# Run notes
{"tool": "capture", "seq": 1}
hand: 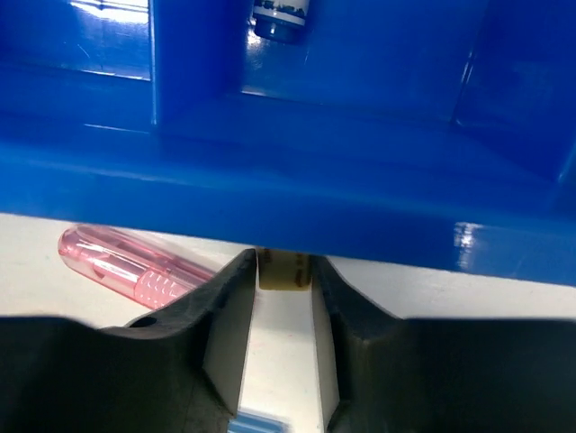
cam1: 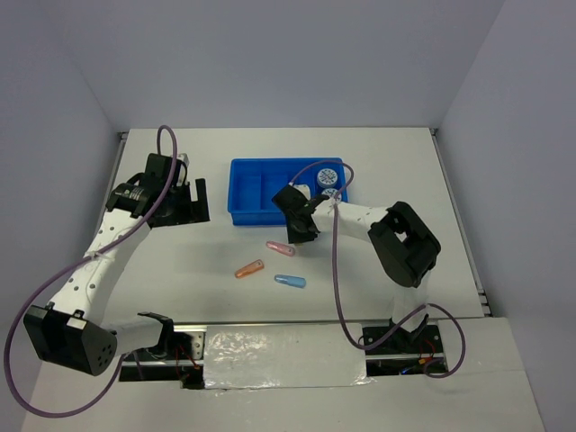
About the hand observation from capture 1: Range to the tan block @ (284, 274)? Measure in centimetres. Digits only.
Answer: 13.6
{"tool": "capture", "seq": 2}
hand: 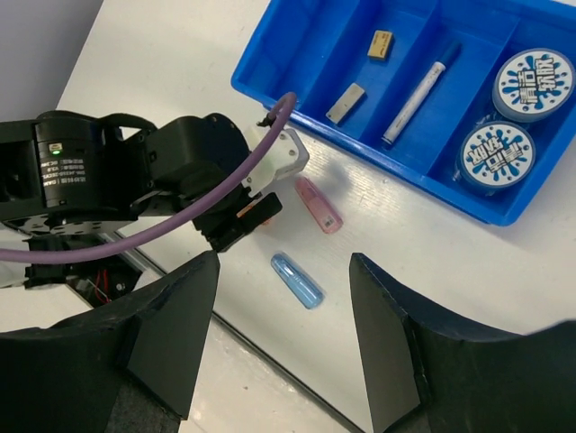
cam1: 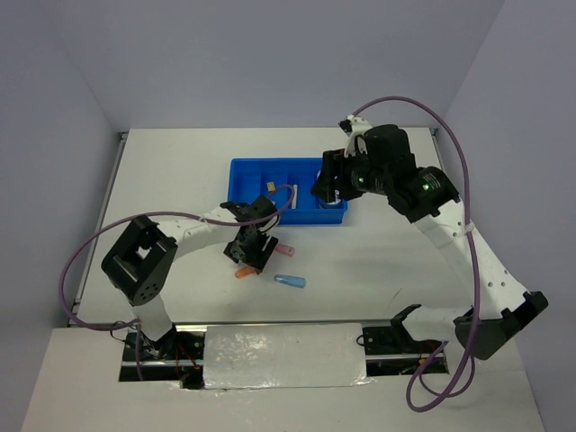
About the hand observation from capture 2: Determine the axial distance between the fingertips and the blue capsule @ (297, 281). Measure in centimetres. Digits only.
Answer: 14.8
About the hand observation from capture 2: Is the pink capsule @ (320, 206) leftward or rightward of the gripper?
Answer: right
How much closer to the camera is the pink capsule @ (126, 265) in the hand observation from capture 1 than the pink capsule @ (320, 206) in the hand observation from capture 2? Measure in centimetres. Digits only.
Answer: 30.5
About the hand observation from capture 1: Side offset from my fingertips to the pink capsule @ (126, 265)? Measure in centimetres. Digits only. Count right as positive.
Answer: -6.6
